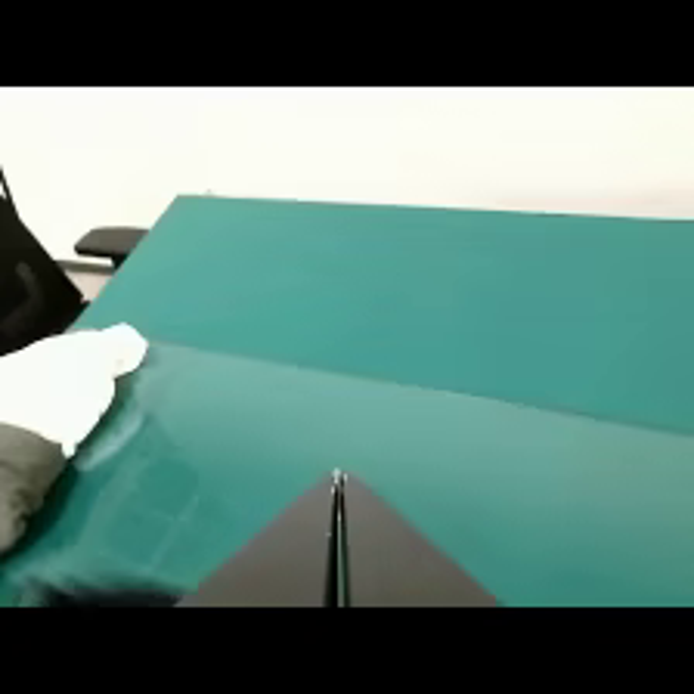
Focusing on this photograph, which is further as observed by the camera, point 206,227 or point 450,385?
point 206,227

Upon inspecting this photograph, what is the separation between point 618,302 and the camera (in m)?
0.76

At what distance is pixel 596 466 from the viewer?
63.8 cm

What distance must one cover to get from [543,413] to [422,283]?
24.9 cm

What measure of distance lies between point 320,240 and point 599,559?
578 millimetres

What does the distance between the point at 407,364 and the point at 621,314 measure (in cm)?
22.7

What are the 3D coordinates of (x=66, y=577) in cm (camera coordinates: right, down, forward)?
(-24.4, 20.0, 73.8)

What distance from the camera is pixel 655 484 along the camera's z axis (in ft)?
2.00

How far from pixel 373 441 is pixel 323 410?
0.08 metres

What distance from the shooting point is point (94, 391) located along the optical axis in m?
0.88

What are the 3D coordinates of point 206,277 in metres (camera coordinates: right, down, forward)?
(-0.136, -0.155, 1.016)

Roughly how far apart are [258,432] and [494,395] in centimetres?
25.6

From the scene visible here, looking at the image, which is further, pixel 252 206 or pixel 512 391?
pixel 252 206

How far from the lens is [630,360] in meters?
0.70

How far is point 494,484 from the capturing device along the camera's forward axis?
65.7 cm

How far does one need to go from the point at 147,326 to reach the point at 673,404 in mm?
652

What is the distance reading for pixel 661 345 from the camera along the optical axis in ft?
2.30

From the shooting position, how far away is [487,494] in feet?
2.14

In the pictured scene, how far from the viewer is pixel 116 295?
105.6cm

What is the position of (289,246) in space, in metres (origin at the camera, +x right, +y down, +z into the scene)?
(-0.016, -0.197, 1.005)

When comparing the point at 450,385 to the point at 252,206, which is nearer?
the point at 450,385
